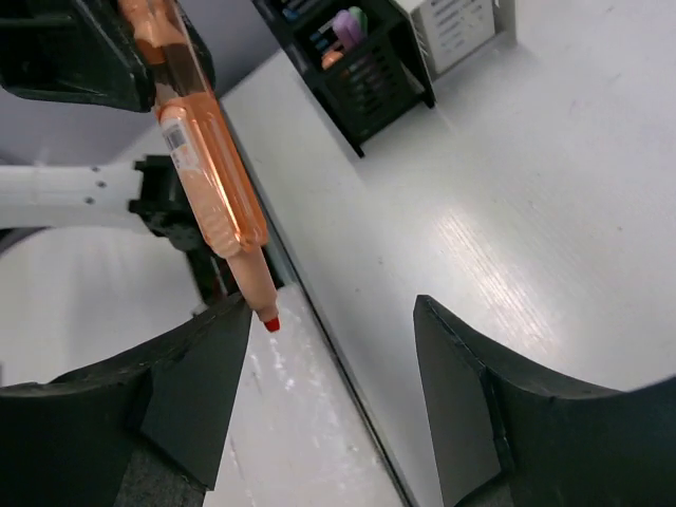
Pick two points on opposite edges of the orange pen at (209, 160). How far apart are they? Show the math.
Physical size ≈ 1.9 cm
Edges: (178, 173), (236, 149)
Size in the image = √((236 - 178)² + (173 - 149)²) = 63 px
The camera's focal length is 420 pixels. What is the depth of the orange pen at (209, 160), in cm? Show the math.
Depth = focal length × physical size / size in the image = 420 × 1.9 / 63 = 12.7 cm
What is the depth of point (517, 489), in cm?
6.7
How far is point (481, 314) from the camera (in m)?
0.389
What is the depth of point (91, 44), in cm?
12.5
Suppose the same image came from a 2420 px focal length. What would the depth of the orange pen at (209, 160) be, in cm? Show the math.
Depth = focal length × physical size / size in the image = 2420 × 1.9 / 63 = 73.0 cm
